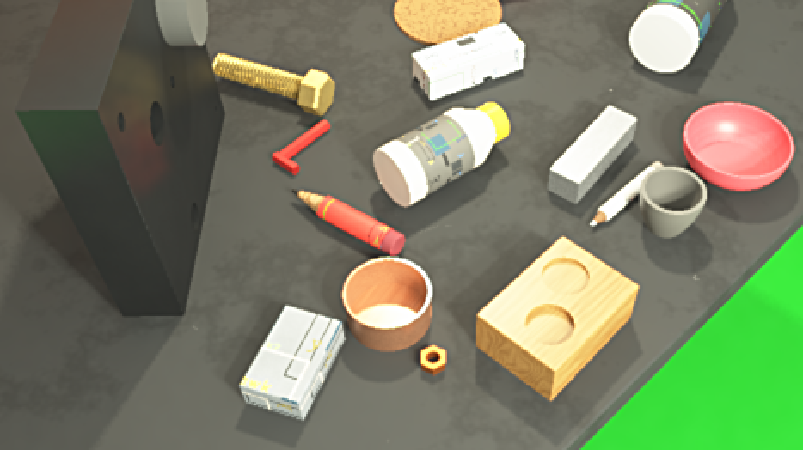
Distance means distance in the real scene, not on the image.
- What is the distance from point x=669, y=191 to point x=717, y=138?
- 90 mm.
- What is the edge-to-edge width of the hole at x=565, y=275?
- 33 mm.
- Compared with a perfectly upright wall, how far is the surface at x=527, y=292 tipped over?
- 90 degrees.
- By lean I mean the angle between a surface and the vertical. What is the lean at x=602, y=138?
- 89 degrees.
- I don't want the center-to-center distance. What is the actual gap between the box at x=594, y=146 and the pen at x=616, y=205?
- 19 mm.
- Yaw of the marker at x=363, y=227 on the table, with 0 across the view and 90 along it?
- 36 degrees.
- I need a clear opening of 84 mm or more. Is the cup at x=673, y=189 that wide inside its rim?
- No.
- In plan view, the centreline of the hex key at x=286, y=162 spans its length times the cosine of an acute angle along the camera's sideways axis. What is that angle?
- 48 degrees.
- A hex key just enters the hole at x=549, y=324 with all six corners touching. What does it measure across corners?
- 33 mm.
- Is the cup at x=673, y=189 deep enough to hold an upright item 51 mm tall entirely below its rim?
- No.
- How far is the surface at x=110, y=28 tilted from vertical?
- 90 degrees.
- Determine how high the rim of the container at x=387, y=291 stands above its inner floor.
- 27 mm.
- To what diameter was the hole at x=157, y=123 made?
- 28 mm.
